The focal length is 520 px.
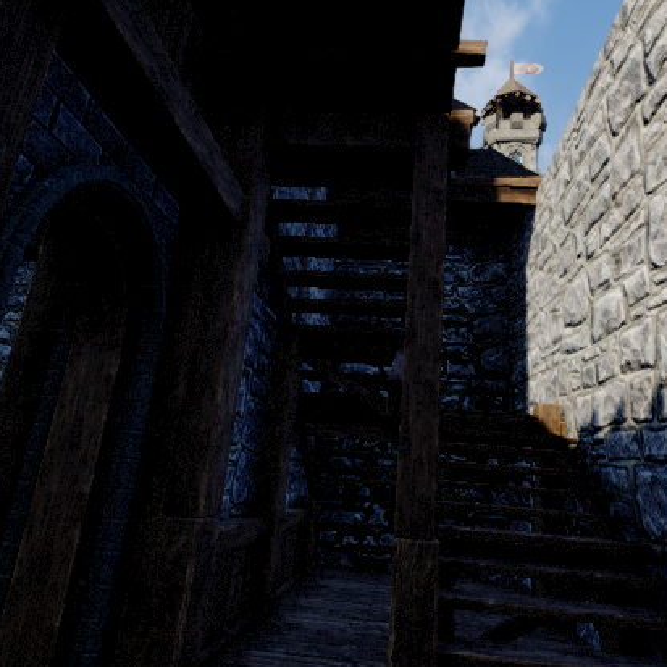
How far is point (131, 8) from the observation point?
220cm

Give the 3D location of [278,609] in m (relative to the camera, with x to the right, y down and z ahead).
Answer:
(-0.54, 2.81, 5.41)

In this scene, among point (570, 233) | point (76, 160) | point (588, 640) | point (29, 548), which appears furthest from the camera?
point (570, 233)

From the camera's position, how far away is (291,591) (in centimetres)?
629

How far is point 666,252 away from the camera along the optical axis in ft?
12.2

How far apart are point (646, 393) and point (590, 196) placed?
2520mm

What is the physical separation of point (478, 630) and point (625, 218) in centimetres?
421

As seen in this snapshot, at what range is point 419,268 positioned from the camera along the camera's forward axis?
3509 mm

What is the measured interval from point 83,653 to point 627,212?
5129mm

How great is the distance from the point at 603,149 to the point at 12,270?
5330 millimetres

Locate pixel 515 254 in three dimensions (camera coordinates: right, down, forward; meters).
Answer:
(3.32, -1.44, 9.10)

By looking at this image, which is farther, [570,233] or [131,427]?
[570,233]

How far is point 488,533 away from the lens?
3.94 m

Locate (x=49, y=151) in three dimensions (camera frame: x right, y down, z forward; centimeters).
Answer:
(-131, -86, 246)

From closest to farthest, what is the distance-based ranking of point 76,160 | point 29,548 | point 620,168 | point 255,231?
point 76,160 → point 29,548 → point 255,231 → point 620,168

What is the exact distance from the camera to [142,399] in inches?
130

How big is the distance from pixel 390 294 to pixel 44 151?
25.0ft

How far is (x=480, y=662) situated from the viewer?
2.87 metres

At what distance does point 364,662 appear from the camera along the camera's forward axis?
4.00 meters

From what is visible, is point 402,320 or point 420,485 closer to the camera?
point 420,485

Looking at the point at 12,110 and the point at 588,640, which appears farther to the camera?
the point at 588,640

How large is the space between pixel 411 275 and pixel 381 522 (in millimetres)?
6168

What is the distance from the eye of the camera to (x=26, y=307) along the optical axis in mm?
3808
